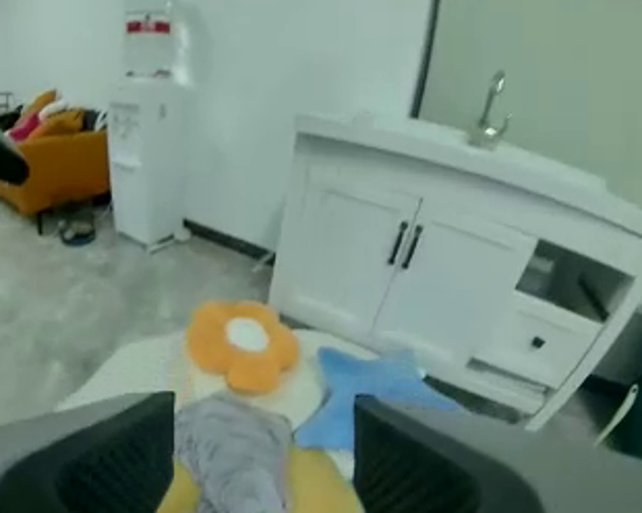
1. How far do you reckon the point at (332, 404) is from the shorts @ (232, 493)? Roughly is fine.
257 millimeters
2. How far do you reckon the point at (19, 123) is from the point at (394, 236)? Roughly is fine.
2196 millimeters
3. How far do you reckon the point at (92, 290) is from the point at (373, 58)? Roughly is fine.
1431 millimeters
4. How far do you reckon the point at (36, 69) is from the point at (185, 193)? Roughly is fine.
1838 millimeters
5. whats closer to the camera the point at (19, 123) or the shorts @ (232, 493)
the shorts @ (232, 493)
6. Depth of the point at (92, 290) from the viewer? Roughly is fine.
1077 millimeters
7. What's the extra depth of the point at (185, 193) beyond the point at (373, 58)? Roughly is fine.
515 millimeters
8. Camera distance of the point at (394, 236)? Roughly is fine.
781 millimeters
